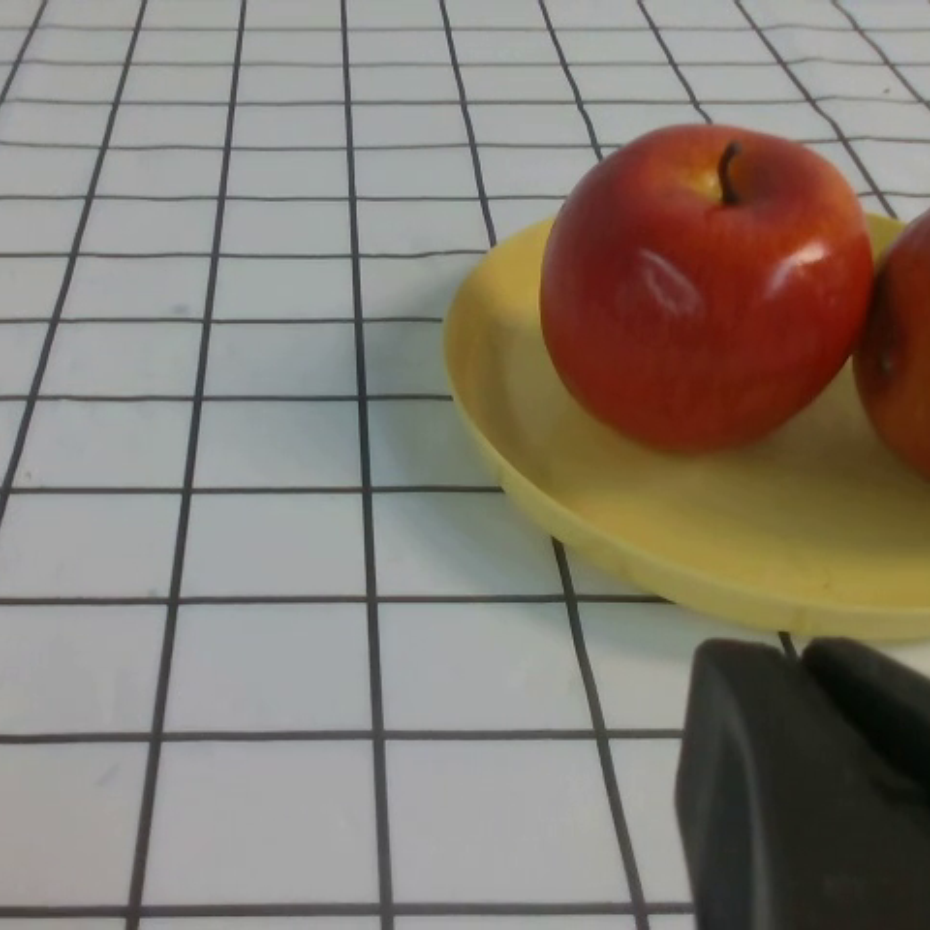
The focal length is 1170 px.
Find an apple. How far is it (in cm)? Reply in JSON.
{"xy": [708, 262], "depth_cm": 26.6}
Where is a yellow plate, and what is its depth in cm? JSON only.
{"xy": [806, 533], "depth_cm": 29.4}
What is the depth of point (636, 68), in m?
0.515
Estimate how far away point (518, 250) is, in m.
0.367
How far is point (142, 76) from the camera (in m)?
0.512
